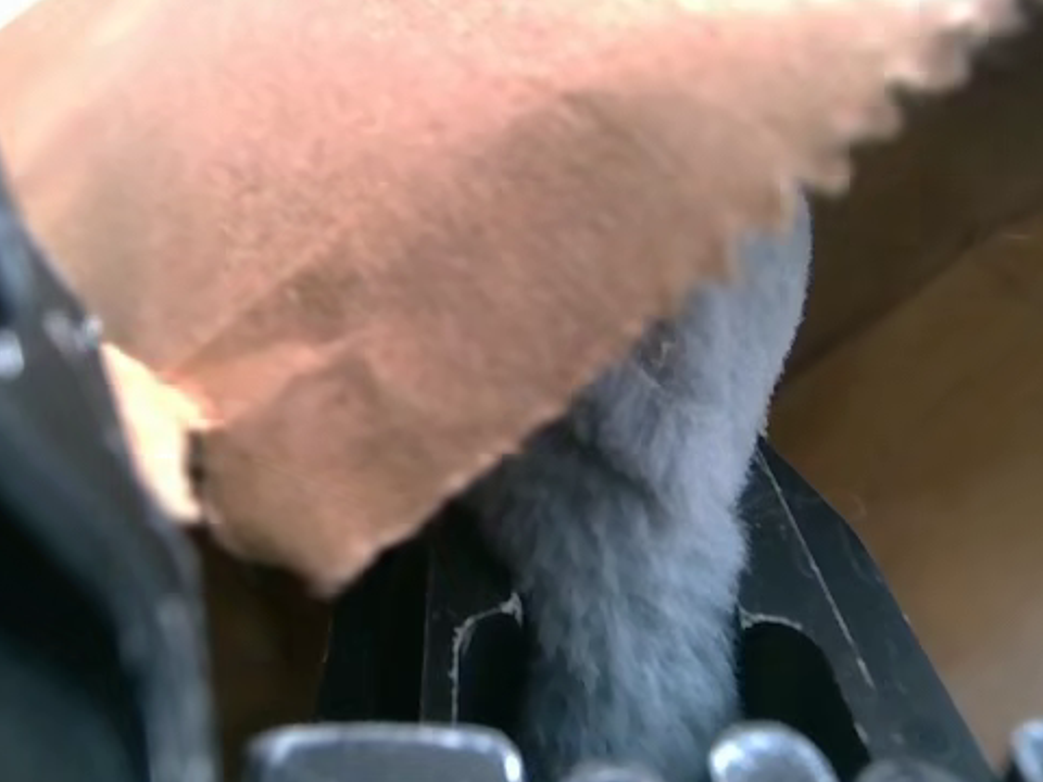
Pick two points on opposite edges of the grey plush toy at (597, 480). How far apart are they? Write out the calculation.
Real size: about 1.8 cm
Opposite edges: (501, 464), (737, 504)
Size in the image = sqrt((737 - 501)^2 + (504 - 464)^2) = 239 px
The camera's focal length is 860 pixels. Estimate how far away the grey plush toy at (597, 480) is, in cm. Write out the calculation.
Distance = focal length * real size / size in the image = 860 * 1.8 / 239 = 6.5 cm
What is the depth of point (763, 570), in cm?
6.2
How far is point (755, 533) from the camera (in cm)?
6.4
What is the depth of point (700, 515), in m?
0.06
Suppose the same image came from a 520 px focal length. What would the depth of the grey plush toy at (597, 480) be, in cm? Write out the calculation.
Distance = focal length * real size / size in the image = 520 * 1.8 / 239 = 3.9 cm
